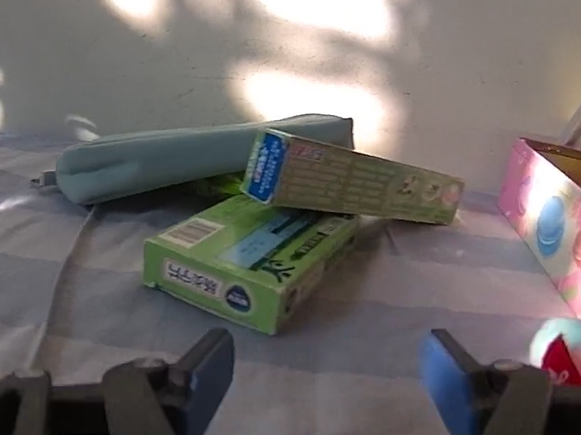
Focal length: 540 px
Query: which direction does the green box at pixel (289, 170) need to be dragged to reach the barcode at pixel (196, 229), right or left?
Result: left
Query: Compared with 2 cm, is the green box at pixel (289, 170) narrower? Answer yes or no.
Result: no
